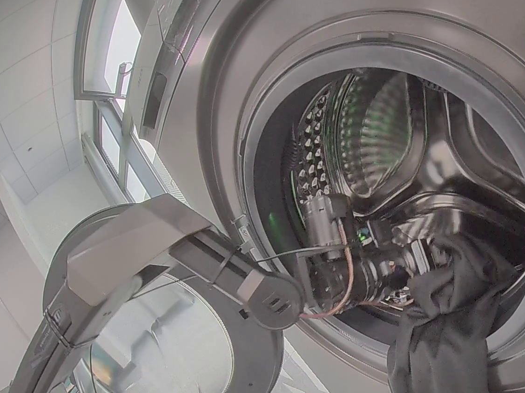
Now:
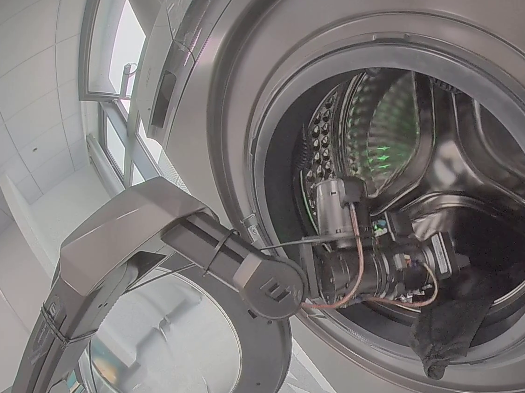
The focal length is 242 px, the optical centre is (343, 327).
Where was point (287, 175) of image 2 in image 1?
[277, 176]
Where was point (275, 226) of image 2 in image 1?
[265, 228]
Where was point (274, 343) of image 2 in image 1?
[266, 344]
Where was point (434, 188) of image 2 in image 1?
[427, 188]
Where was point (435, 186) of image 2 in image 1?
[427, 185]
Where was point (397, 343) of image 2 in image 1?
[387, 344]
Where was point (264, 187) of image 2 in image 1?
[253, 188]
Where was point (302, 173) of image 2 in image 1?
[293, 173]
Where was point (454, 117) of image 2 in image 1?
[445, 117]
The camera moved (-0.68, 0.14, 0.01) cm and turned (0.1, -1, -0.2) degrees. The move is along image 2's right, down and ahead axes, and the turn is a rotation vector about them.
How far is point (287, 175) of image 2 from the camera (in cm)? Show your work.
Match in image 1: (277, 176)
Lens distortion: too large to triangulate
Depth by eye ≈ 25.7 cm
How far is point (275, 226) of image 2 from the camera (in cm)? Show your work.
Match in image 1: (265, 228)
Lens distortion: too large to triangulate
Depth by eye ≈ 28.0 cm
